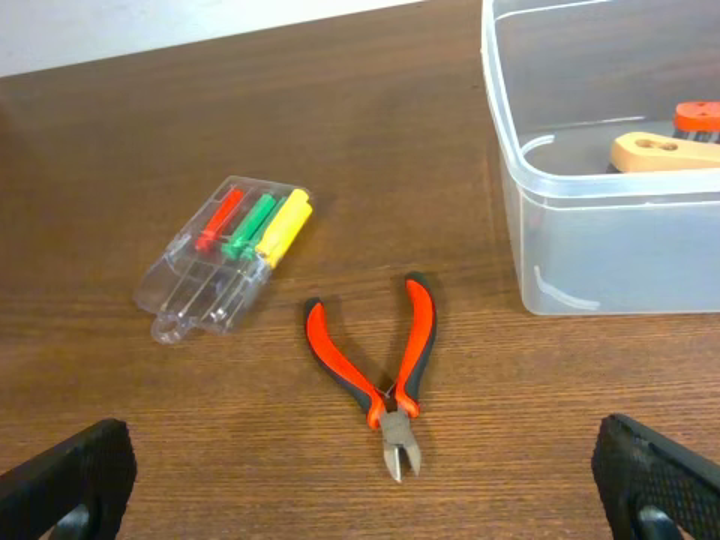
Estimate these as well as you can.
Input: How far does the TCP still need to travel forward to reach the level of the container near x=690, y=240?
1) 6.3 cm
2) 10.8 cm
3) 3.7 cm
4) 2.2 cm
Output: 2
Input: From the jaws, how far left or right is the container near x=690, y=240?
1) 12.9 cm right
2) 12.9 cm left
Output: 1
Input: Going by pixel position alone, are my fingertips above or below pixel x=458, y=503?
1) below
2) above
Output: 2
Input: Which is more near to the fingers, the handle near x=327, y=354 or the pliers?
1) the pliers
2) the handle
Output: 1
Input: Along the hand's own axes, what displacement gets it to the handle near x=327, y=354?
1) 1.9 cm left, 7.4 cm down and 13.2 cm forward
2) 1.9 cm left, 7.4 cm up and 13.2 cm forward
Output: 1
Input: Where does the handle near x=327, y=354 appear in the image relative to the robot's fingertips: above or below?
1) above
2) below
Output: 1
